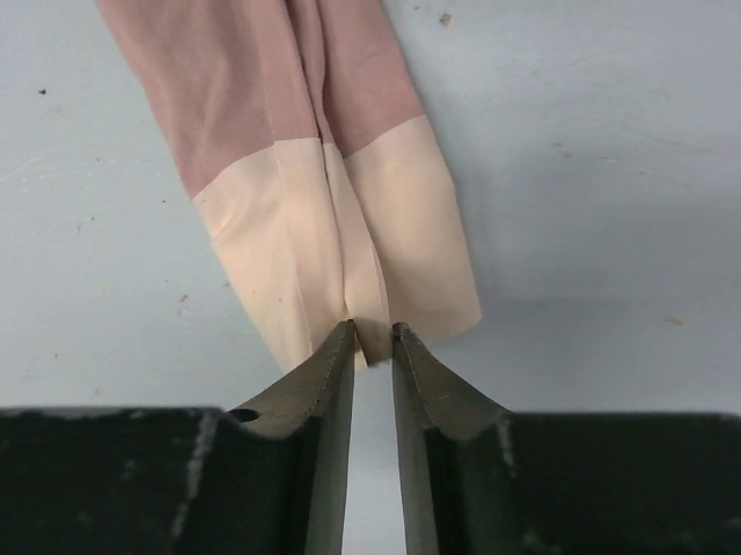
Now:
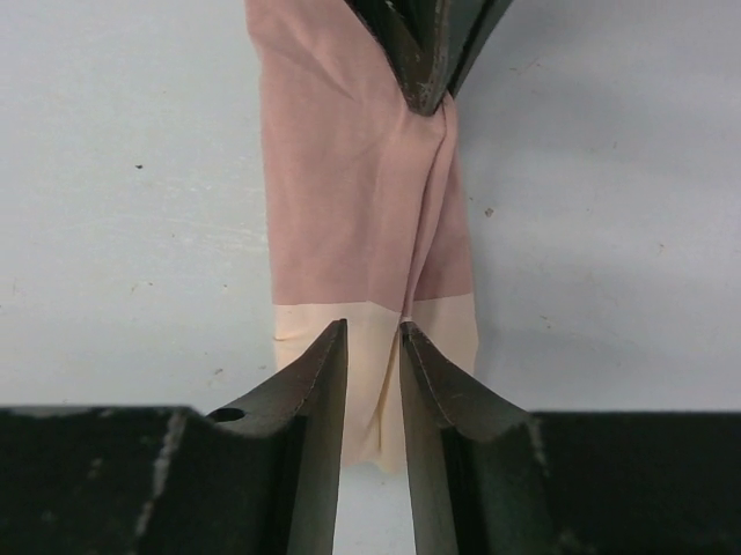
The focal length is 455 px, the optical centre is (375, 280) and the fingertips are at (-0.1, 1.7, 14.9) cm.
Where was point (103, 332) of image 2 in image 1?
[67, 281]
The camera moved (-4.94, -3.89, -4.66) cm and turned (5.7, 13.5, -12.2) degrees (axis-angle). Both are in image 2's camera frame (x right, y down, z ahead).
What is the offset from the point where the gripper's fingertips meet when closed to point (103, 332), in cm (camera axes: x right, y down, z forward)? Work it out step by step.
In image 1: (67, 281)
Lens distortion: small
With the camera's turn undone = (67, 281) rotated by (-5.7, -13.5, 12.2) degrees = (-118, 239)
Disparity in x = -118 - 103 = -221 px
Pixels from centre = -118 - 375 = -493 px
Depth = (focal length * move right - pixels from centre * move ahead) / disparity = (455 * (-4.94) - (-493) * (-4.66)) / (-221) = (-2247.7 - 2297.38) / (-221) = -4545.08 / (-221) = 20.6 cm
Right of the camera: about -12.5 cm
Down from the camera: about 2.4 cm
From the fingertips = (right, down, depth) - fingertips = (-12.5, 2.4, 20.6) - (-0.1, 1.7, 14.9) = (-12.4, 0.7, 5.7) cm
Would the fingertips close on that exact spot? no
